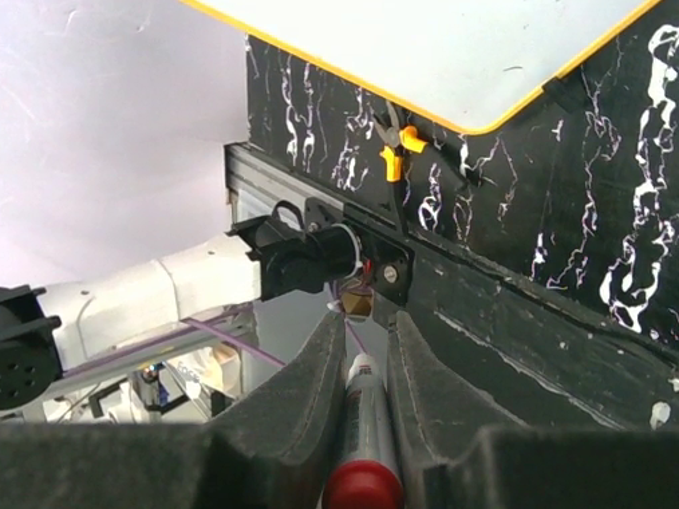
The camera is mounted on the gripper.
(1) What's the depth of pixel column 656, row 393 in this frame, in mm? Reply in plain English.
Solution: From the look of it, pixel column 656, row 393 is 424 millimeters from the camera.
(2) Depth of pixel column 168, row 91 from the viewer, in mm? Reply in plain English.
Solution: Seen from the camera, pixel column 168, row 91 lies at a depth of 819 millimeters.
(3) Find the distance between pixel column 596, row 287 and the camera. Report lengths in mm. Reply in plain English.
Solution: Pixel column 596, row 287 is at a depth of 445 millimeters.
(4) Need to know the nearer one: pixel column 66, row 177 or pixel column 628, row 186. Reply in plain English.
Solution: In the comparison between pixel column 66, row 177 and pixel column 628, row 186, the closer to the camera is pixel column 628, row 186.
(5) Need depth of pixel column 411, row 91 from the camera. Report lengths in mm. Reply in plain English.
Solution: In this image, the depth of pixel column 411, row 91 is roughly 431 millimeters.
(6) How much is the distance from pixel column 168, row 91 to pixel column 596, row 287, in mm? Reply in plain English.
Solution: Straight-line distance, pixel column 168, row 91 to pixel column 596, row 287: 631 millimeters.
